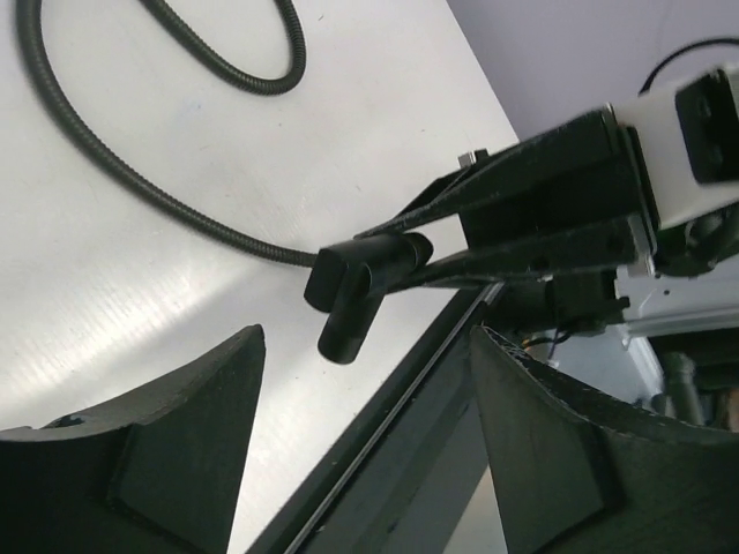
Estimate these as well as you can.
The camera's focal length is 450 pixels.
> distance left right from fingers to the hose @ x=39, y=69? Round it.
It comes to 0.22 m to the left.
